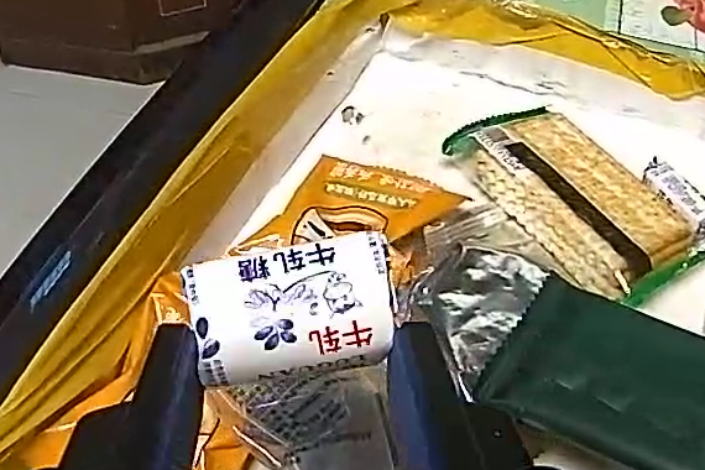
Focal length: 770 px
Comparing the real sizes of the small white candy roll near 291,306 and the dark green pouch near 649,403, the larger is the dark green pouch.
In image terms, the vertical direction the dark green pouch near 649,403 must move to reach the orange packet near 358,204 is up.
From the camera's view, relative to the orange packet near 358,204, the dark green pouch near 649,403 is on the right.
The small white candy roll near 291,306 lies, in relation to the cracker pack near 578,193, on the left side of it in the image.
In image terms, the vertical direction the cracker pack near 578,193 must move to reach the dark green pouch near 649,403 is down.
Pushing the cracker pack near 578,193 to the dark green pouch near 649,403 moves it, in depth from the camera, closer
